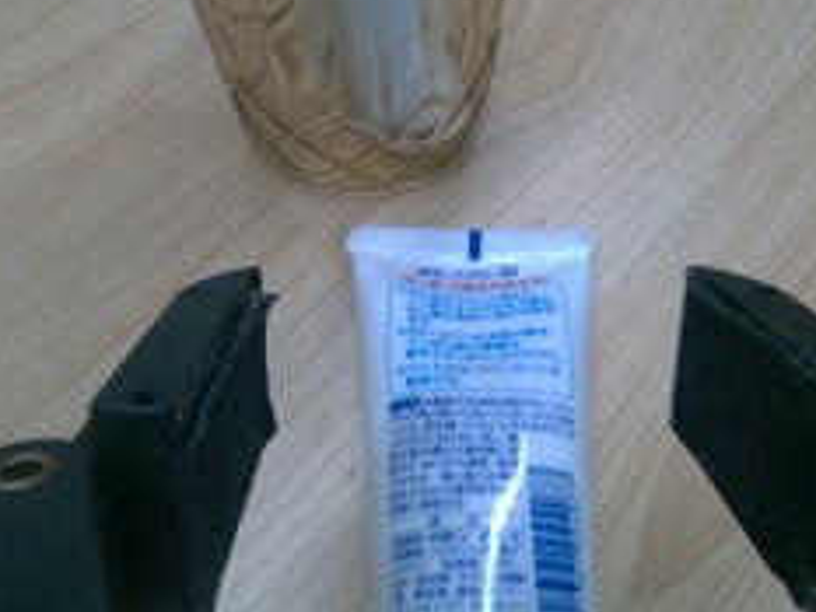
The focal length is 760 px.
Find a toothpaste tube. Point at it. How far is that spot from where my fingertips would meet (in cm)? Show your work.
Where the fingertips would meet: pixel (457, 330), depth: about 11.4 cm
Toothpaste tube: pixel (471, 295), depth: about 18.5 cm
Ahead = object depth - fingertip depth = 18.5 - 11.4 = 7.1 cm
Right of the fingertips: about 0.9 cm
Down from the fingertips: about -0.4 cm
Total distance = sqrt(ahead^2 + right^2 + down^2) = sqrt(7.1^2 + 0.9^2 + (-0.4)^2) = 7.2 cm
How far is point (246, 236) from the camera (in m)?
0.20
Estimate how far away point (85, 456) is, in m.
0.07
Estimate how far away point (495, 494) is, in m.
0.15
